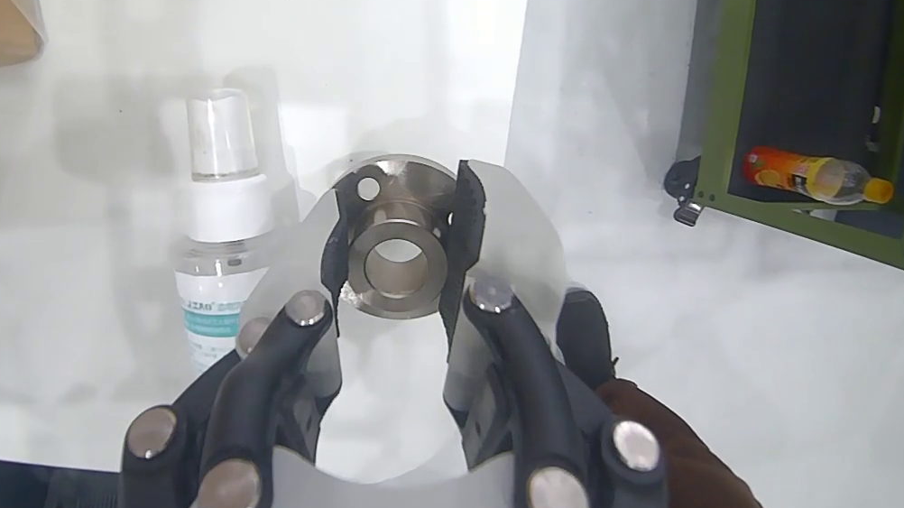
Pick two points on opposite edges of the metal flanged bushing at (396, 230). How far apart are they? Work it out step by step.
True size ≈ 4.8 cm
Edges: (396, 156), (396, 318)
Apparent size = 318 − 156 = 162 px
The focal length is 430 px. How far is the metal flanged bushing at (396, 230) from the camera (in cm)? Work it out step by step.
Depth = focal length × true size ÷ apparent size = 430 × 4.8 ÷ 162 = 12.7 cm
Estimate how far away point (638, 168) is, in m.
0.79
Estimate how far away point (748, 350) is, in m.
0.90
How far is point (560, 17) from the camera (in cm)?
72.4
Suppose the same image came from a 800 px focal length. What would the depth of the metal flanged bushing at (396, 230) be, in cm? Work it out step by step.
Depth = focal length × true size ÷ apparent size = 800 × 4.8 ÷ 162 = 23.7 cm
